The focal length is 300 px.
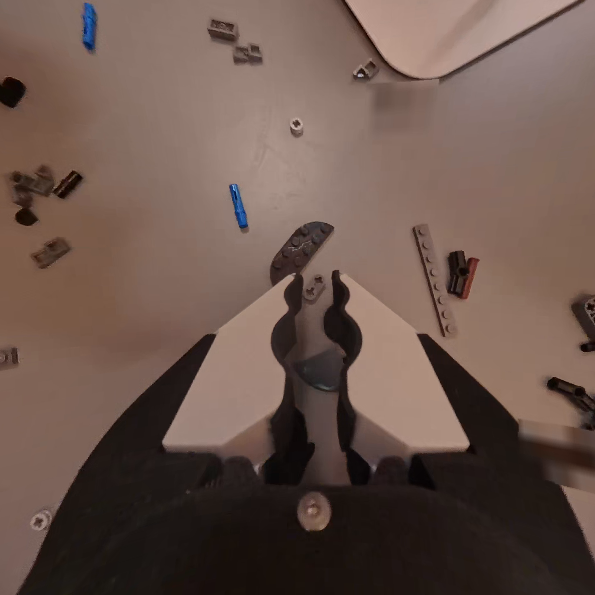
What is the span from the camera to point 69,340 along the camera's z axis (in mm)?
163

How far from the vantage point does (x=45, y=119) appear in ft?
0.583

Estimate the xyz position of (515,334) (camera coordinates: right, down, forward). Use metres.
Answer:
(0.124, 0.021, 0.160)

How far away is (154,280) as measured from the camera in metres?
0.167

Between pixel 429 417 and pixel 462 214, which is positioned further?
pixel 462 214

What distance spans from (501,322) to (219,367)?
15.8 centimetres

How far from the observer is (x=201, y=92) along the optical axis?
0.179 meters

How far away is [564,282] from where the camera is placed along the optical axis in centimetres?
16.3

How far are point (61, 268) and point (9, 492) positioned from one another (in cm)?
11.3

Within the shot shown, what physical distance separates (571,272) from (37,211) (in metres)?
0.300

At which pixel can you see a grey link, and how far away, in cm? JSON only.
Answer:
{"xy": [314, 287], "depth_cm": 16.4}

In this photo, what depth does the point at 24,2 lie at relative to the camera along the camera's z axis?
0.609 feet

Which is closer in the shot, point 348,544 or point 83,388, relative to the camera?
point 348,544

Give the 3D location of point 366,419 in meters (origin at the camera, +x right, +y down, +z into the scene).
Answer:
(0.016, 0.028, 0.067)

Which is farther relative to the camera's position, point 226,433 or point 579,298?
point 579,298

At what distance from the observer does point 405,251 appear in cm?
16.7

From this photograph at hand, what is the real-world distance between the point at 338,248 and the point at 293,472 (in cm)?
12.2

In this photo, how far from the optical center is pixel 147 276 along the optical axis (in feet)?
0.549
